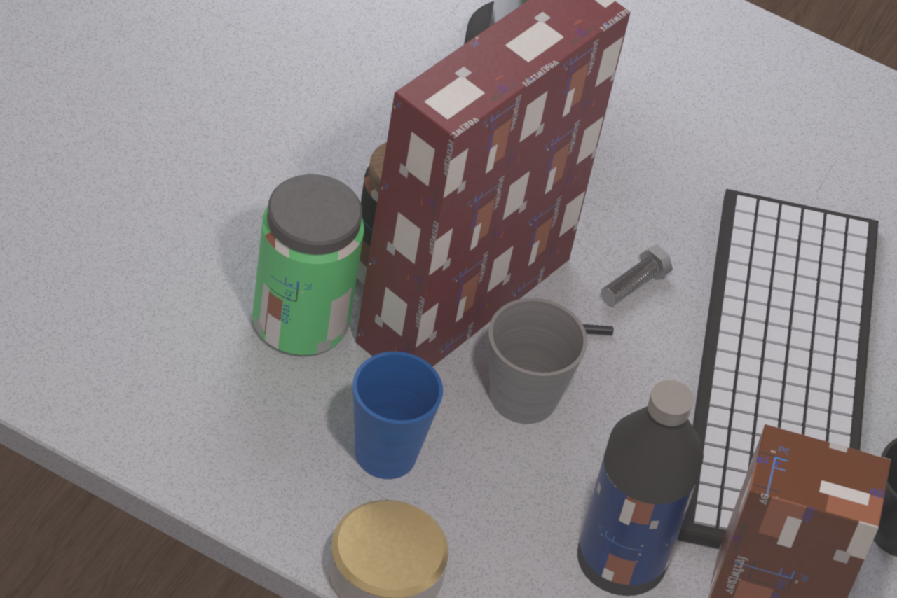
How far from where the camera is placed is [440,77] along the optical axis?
6.032 feet

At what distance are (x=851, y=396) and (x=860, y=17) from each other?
5.828 feet

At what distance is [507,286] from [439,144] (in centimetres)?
25.6

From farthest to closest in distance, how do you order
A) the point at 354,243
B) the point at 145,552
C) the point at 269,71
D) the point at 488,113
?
the point at 145,552 → the point at 269,71 → the point at 354,243 → the point at 488,113

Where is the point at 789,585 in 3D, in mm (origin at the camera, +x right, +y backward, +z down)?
(243, -1859, 205)

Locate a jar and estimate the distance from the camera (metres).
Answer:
(307, 264), 1.936 metres

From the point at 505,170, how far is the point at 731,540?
315 mm

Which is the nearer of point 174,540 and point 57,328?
point 57,328

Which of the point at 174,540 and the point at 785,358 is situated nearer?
the point at 785,358

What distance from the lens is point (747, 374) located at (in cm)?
205.0

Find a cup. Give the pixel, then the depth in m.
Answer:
[532, 357], 2.030 m

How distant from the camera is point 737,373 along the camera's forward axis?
2.051m

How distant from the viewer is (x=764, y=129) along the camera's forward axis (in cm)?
224.7

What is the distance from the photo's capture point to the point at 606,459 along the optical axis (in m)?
1.840

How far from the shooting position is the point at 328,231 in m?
1.931

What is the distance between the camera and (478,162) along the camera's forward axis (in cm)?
186.1

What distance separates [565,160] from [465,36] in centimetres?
29.3

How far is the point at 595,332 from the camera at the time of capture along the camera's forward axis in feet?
6.798

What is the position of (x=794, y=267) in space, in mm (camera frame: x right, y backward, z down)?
(282, -2126, -25)
